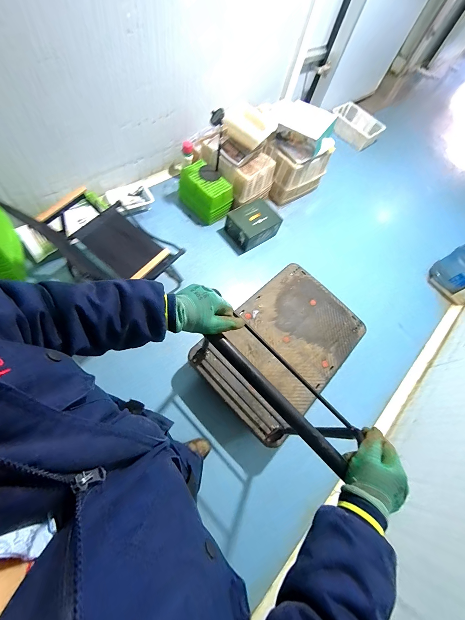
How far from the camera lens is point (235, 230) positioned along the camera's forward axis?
1.62m

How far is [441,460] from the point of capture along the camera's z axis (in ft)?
3.07

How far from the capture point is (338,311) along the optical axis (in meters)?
1.39

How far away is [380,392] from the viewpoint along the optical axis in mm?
1378

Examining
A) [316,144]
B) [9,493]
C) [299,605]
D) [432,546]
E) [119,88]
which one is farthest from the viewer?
[316,144]

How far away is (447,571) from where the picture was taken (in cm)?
68.5

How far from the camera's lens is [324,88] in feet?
6.65

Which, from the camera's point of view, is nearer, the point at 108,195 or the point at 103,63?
the point at 103,63

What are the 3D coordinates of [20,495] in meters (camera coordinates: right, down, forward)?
(-0.123, 0.108, 0.149)

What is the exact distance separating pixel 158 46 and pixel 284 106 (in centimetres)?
86.5

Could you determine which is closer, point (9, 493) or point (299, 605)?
point (9, 493)

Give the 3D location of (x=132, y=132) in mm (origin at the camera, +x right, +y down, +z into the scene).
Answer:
(-559, -985, 1428)

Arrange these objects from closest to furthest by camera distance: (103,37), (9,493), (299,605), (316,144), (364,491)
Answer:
(9,493) → (299,605) → (364,491) → (103,37) → (316,144)

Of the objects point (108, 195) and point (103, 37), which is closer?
point (103, 37)

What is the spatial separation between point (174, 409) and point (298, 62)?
7.830ft

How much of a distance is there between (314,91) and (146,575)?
2769 millimetres

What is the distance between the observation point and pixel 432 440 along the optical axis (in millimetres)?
1045

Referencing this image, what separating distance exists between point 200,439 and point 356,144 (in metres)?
2.65

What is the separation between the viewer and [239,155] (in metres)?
1.54

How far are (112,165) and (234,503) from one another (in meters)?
1.85

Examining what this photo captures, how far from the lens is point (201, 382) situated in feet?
3.99

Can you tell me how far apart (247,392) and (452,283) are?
1.65 metres

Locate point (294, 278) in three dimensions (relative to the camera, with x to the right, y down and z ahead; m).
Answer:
(0.344, -0.173, 1.429)
